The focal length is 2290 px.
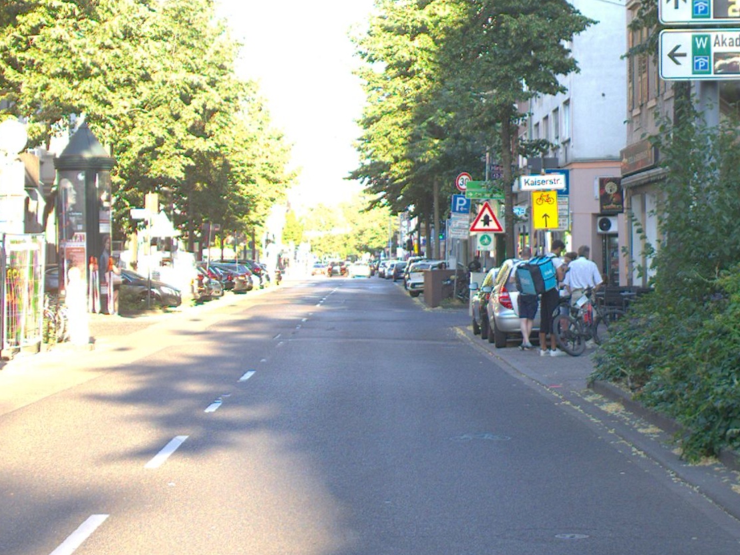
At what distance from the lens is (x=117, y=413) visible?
22.3 metres

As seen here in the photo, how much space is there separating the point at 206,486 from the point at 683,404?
6.59 m

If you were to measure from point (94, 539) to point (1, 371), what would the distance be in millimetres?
17308

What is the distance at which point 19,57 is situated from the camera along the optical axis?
41.6 metres

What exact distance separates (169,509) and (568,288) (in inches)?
895

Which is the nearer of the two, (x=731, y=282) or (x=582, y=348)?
(x=731, y=282)

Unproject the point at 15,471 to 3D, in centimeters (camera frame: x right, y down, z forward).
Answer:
(-253, 138, 1638)

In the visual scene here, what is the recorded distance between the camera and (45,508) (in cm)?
1385

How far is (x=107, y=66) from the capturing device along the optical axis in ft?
134

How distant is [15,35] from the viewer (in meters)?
42.2

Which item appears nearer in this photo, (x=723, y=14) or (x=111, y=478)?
(x=111, y=478)

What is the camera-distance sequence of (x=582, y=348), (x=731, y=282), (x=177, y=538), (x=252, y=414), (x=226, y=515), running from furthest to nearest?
(x=582, y=348) → (x=252, y=414) → (x=731, y=282) → (x=226, y=515) → (x=177, y=538)

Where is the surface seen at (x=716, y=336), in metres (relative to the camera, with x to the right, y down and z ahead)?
(2.92, 0.49, 19.27)

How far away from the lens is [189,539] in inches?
484

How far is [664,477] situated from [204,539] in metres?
4.79

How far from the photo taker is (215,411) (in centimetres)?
2231

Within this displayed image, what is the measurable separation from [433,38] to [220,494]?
36.2 meters

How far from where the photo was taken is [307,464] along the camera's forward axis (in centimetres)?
1650

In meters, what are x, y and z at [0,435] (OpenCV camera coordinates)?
(-3.19, 1.35, 19.78)

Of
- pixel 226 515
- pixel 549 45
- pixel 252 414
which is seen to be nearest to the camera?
pixel 226 515

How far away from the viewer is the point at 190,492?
14693 millimetres

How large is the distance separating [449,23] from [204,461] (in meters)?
33.3

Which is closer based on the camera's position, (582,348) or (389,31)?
(582,348)
